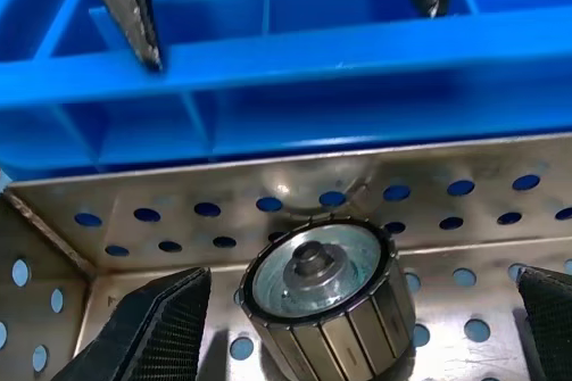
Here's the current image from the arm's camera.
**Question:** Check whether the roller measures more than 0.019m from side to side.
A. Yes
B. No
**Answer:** A.

